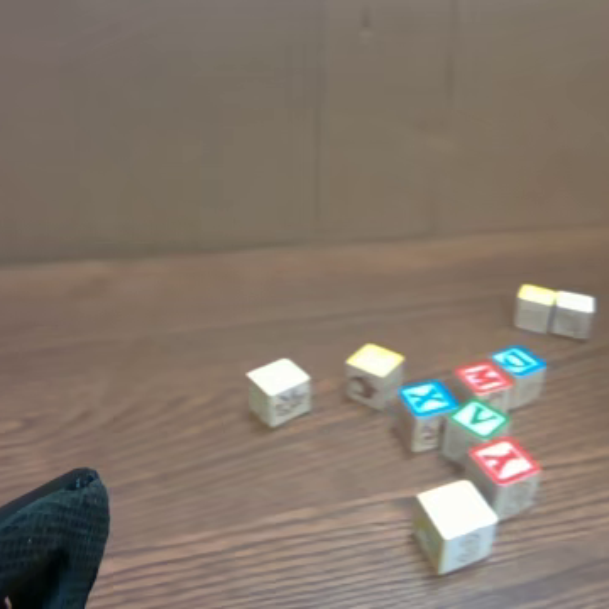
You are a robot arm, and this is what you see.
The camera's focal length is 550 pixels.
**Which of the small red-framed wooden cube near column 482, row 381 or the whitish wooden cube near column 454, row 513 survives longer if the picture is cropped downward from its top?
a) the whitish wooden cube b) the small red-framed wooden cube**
a) the whitish wooden cube

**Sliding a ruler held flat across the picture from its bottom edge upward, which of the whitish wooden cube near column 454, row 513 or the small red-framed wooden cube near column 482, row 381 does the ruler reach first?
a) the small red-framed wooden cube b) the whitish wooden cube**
b) the whitish wooden cube

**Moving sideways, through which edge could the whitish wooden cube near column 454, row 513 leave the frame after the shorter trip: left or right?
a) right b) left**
a) right

